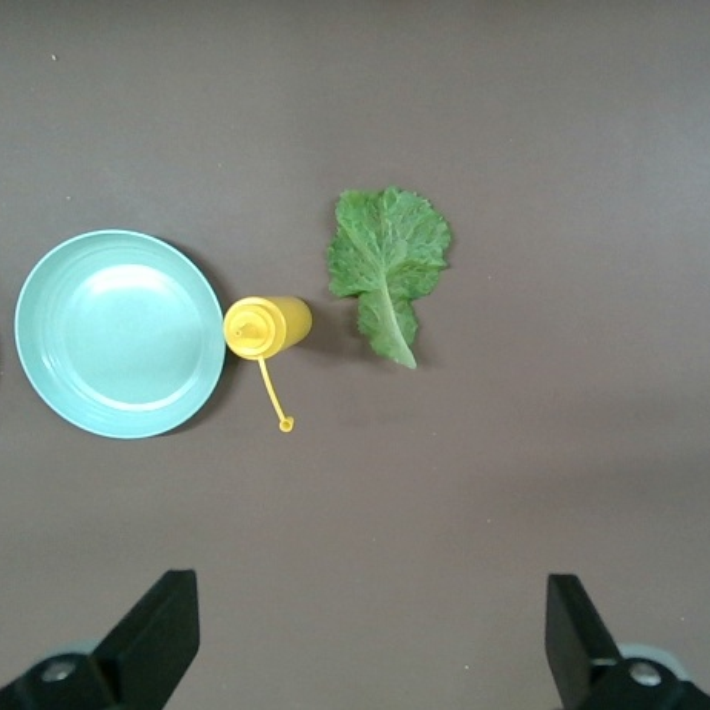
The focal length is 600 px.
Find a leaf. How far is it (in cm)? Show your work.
Pixel: (391, 242)
Opposite edges: (361, 333), (405, 190)
Span in pixels = √((405 - 361)² + (333 - 190)²) = 150 px
Actual span ≈ 14.1 cm
Depth = focal length × actual span / span in pixels = 600 × 14.1 / 150 = 56.4 cm
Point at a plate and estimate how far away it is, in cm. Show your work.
Pixel: (117, 321)
Opposite edges: (119, 231), (119, 437)
Span in pixels = 437 - 231 = 206 px
Actual span ≈ 19.7 cm
Depth = focal length × actual span / span in pixels = 600 × 19.7 / 206 = 57.4 cm
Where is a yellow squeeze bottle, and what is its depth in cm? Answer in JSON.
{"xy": [262, 326], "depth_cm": 43.4}
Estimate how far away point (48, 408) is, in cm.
59.3
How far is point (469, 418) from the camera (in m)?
0.603
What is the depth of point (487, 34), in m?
0.549
